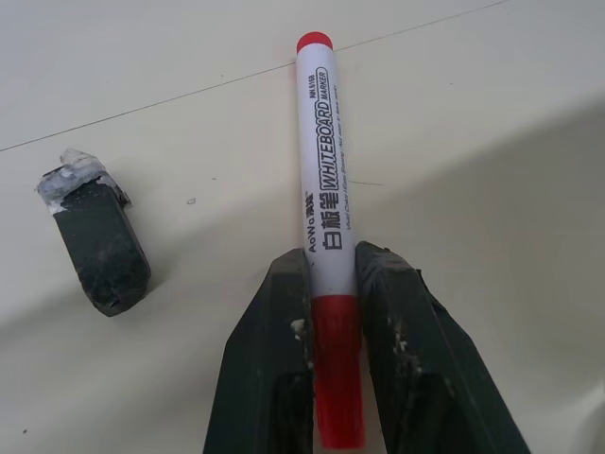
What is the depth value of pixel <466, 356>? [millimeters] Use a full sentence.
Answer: Looking through the camera, pixel <466, 356> is about 64 mm away.
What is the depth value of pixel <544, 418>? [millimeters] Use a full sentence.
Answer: Looking through the camera, pixel <544, 418> is about 93 mm away.
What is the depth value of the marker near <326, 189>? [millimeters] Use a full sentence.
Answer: Looking through the camera, the marker near <326, 189> is about 104 mm away.
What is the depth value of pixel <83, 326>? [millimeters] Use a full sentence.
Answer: Looking through the camera, pixel <83, 326> is about 98 mm away.
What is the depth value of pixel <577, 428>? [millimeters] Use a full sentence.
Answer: Looking through the camera, pixel <577, 428> is about 92 mm away.
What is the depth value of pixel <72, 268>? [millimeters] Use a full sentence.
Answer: Looking through the camera, pixel <72, 268> is about 105 mm away.
